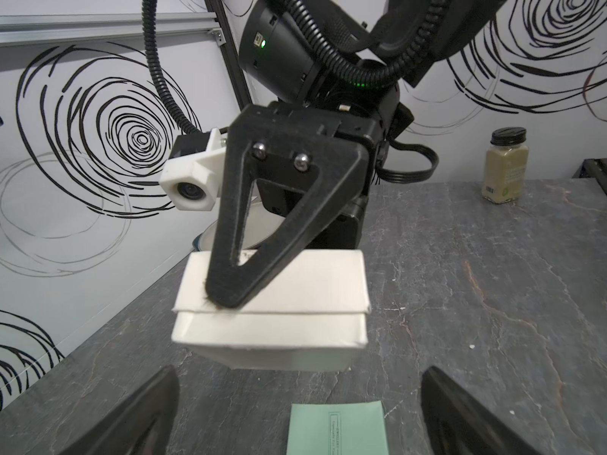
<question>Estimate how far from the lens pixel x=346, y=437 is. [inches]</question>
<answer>It's roughly 7.9 inches from the lens.</answer>
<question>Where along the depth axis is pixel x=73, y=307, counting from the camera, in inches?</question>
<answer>I'd say 17.8 inches.</answer>
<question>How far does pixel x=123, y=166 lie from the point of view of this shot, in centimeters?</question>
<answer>It's about 50.7 centimeters away.</answer>
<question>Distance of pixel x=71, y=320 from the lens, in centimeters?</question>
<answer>Its depth is about 45.1 centimeters.</answer>
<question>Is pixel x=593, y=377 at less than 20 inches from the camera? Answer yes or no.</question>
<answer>yes</answer>
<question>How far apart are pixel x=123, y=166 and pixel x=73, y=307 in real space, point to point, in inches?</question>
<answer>roughly 10.2 inches</answer>
